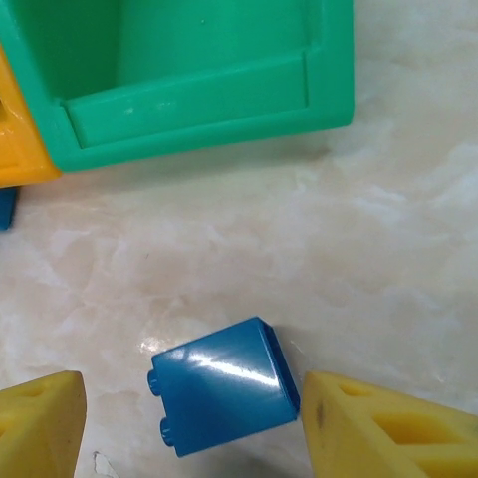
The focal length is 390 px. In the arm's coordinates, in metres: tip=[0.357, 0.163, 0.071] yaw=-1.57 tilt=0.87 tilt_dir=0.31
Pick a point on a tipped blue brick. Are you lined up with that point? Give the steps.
Tipped blue brick: at (221, 393)
Spot straight below the gripper: (229, 390)
Offset right in the picture ~ -0.002 m
Offset up in the picture ~ -0.001 m
Picture right, in the arm's axes = (cos(yaw), sin(yaw)) = (cos(-1.57), sin(-1.57)) = (0.001, -1.000)
Picture up, in the arm's axes = (-sin(yaw), cos(yaw)) = (1.000, 0.001)
Move = offset right * picture right + offset up * picture up = -0.002 * (0.001, -1.000) + (-0.001) * (1.000, 0.001) = (-0.001, 0.002) m
Goal = tip + move = (0.357, 0.163) + (-0.001, 0.002) = (0.356, 0.165) m
Distance to move = sqrt((-0.001)**2 + 0.002**2) = 0.002 m
Lined up (within 0.02 m)? 0.002 < 0.02, so yes
